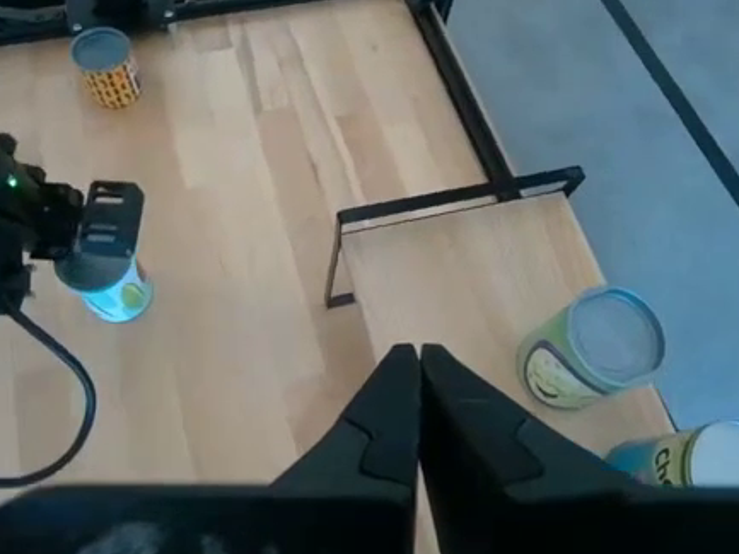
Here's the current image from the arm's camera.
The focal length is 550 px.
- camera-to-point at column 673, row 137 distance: 1.85 m
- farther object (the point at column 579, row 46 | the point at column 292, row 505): the point at column 579, row 46
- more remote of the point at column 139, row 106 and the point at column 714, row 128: the point at column 714, row 128
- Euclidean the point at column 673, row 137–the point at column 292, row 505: 2.14 m
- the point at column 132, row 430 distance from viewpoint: 0.49 m
